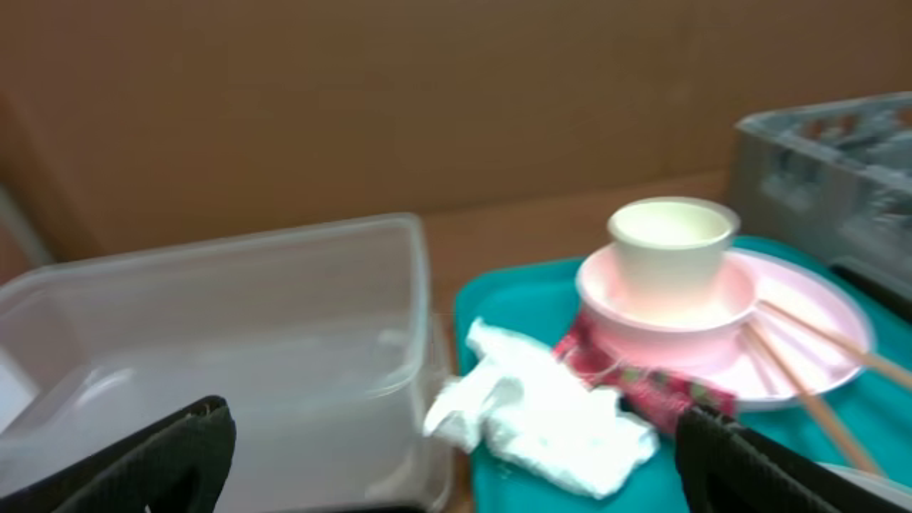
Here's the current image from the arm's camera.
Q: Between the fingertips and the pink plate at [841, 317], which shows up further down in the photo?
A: the fingertips
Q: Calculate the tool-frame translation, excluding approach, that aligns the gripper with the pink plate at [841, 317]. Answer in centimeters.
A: right: 27.2 centimeters and down: 10.8 centimeters
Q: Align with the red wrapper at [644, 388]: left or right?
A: right
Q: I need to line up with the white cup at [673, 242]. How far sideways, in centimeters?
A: right: 14.4 centimeters
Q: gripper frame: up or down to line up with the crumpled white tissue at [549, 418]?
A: down
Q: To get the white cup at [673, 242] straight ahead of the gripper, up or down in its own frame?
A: down
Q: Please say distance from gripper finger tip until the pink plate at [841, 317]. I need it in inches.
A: 14.0 inches
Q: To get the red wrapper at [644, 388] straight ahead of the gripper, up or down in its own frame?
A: down
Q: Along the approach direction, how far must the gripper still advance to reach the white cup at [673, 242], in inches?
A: 8.3 inches
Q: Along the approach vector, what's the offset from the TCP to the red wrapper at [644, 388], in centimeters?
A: 13.3 centimeters
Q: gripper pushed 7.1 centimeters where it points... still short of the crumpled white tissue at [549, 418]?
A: yes
